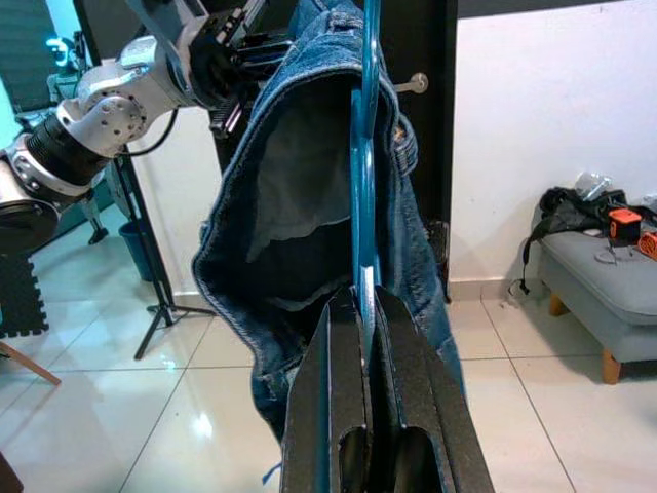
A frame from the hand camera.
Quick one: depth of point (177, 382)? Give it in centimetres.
131.5
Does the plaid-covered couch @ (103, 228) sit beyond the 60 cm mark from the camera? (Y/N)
Not in view
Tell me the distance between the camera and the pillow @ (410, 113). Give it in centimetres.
Not found
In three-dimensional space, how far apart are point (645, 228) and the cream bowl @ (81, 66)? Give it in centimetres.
Cream bowl not visible
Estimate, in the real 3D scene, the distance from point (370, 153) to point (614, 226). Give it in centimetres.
125.4
